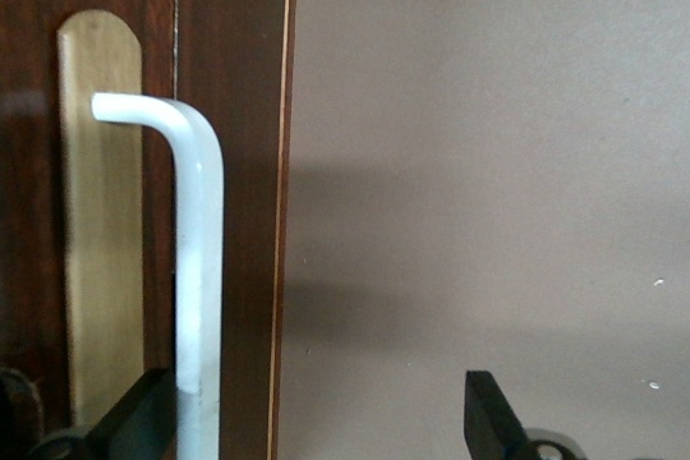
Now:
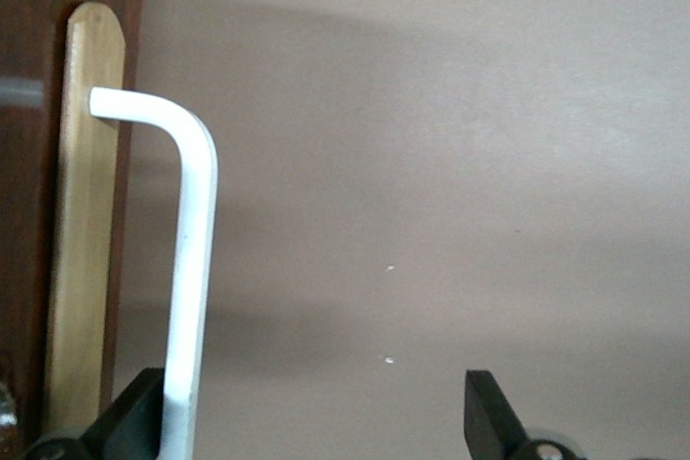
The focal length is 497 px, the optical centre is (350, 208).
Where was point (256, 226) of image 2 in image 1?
[501, 233]
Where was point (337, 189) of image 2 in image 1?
[597, 192]
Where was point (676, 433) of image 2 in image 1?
out of view
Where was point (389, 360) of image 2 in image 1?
[653, 385]
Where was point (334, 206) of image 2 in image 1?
[592, 211]
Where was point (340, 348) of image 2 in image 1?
[594, 366]
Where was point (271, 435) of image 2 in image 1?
hidden
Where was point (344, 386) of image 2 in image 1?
[597, 408]
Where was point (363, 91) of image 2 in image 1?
[633, 78]
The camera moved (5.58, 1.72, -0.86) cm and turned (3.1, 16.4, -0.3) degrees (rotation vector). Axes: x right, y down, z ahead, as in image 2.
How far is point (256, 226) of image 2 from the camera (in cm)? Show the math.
Same point in image 1: (501, 233)
Lens distortion: small
Without the rotation = (501, 233) rotated by (-3.1, -16.4, 0.3) degrees = (354, 259)
Disparity in x = 354 − 256 = 98 px
Pixels from centre = 354 − 350 = 4 px
Depth = (focal length × move right − pixels from centre × move ahead) / disparity = (497 × 5.58 − 4 × (-0.86)) / 98 = (2773.26 − (-3.44)) / 98 = 2776.7 / 98 = 28.3 cm
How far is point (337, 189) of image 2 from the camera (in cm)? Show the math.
Same point in image 1: (597, 192)
Lens distortion: small
Without the rotation = (597, 192) rotated by (-3.1, -16.4, 0.3) degrees = (438, 220)
Disparity in x = 438 − 337 = 101 px
Pixels from centre = 438 − 350 = 88 px
Depth = (focal length × move right − pixels from centre × move ahead) / disparity = (497 × 5.58 − 88 × (-0.86)) / 101 = (2773.26 − (-75.68)) / 101 = 2848.94 / 101 = 28.2 cm
